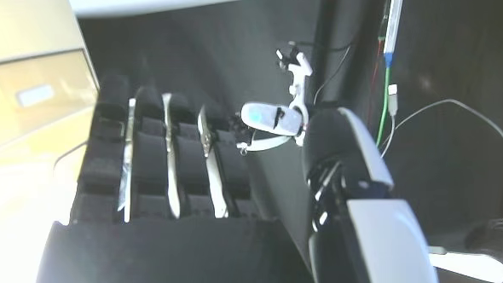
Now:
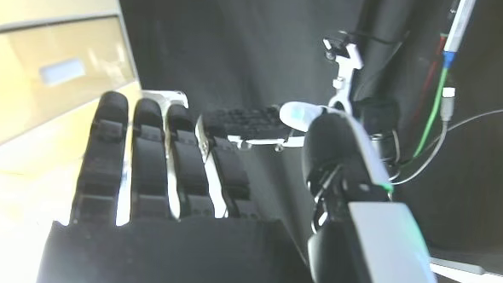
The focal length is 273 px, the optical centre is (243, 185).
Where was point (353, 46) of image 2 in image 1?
[301, 54]
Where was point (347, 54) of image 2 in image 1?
[297, 63]
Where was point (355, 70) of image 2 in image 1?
[306, 76]
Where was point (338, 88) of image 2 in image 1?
[294, 94]
